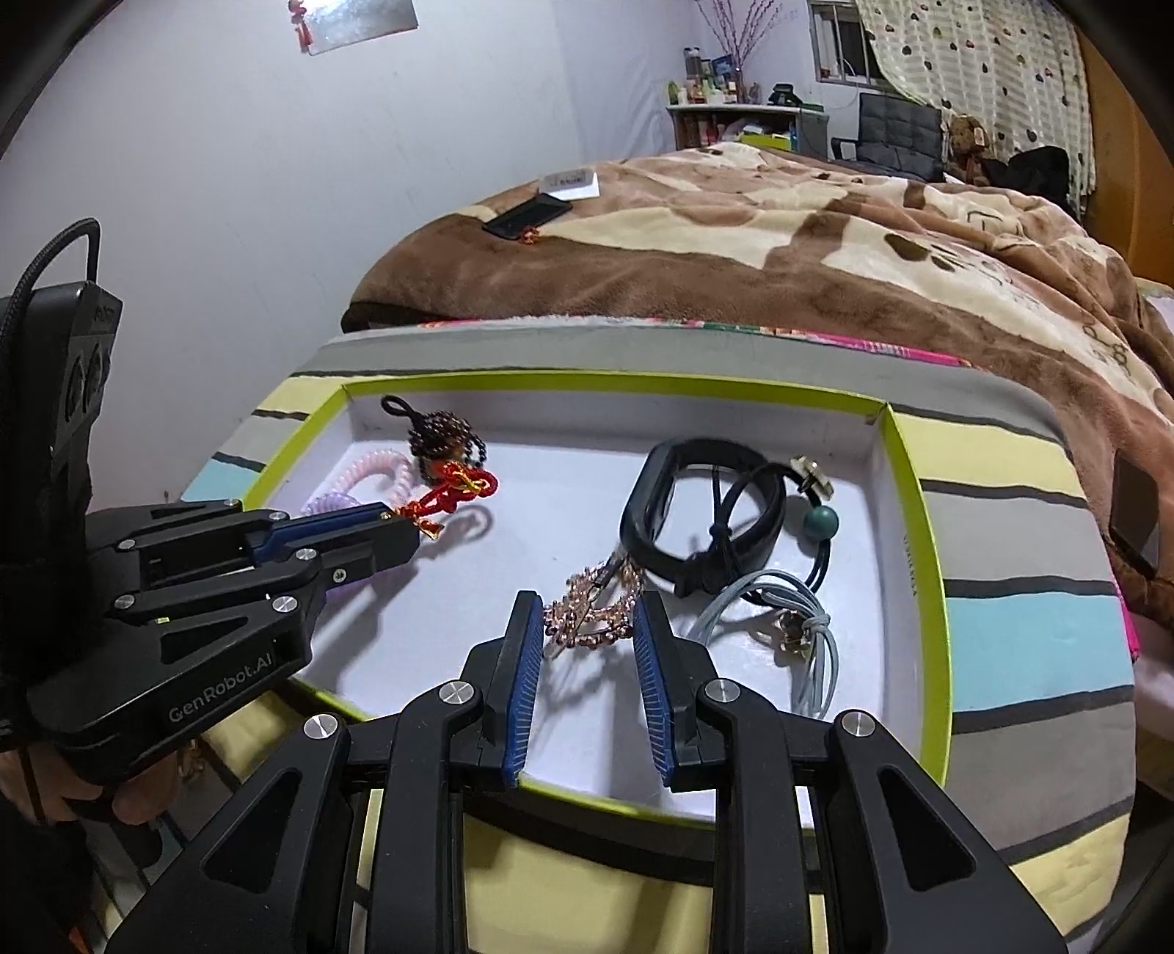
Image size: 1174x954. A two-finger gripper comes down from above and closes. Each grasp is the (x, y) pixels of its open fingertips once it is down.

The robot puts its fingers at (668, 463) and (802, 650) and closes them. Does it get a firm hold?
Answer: No

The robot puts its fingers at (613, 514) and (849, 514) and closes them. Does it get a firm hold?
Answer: Yes

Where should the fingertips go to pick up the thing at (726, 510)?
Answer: [[599, 520], [843, 570]]

